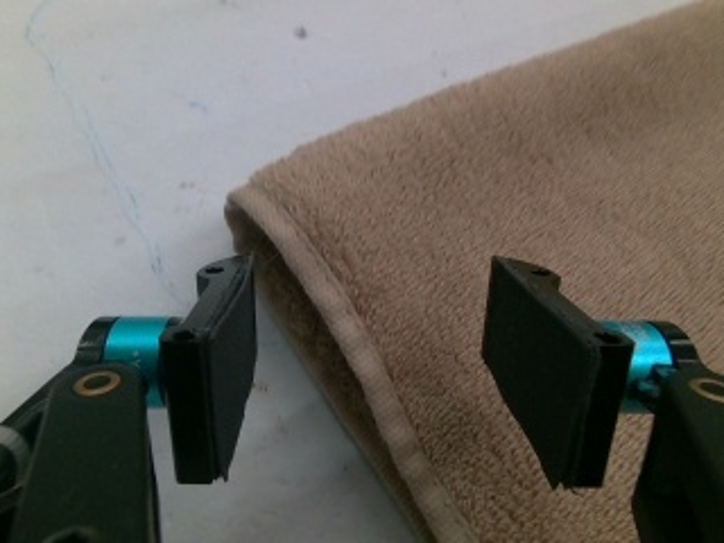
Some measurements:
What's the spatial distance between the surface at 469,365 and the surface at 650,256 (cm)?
approximately 8 cm
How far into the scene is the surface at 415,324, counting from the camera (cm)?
approximately 12 cm
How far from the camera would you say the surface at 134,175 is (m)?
approximately 0.14 m
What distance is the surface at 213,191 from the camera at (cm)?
approximately 15 cm
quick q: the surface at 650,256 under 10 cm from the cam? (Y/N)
N
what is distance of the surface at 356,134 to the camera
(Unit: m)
approximately 0.13 m
